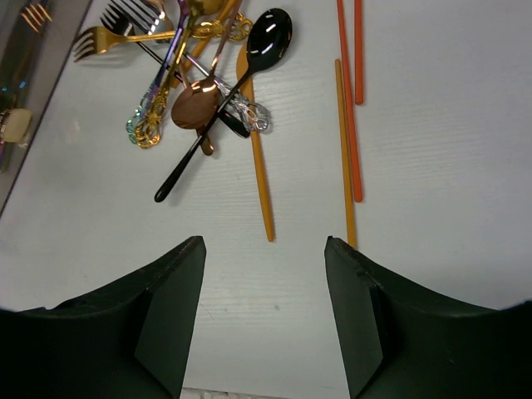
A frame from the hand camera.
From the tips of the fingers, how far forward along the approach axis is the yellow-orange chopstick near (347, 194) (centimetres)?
It's 10.9 centimetres.
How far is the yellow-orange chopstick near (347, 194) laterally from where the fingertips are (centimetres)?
I'd say 7.3 centimetres to the right.
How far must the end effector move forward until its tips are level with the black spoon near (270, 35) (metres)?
The black spoon near (270, 35): 0.205 metres.
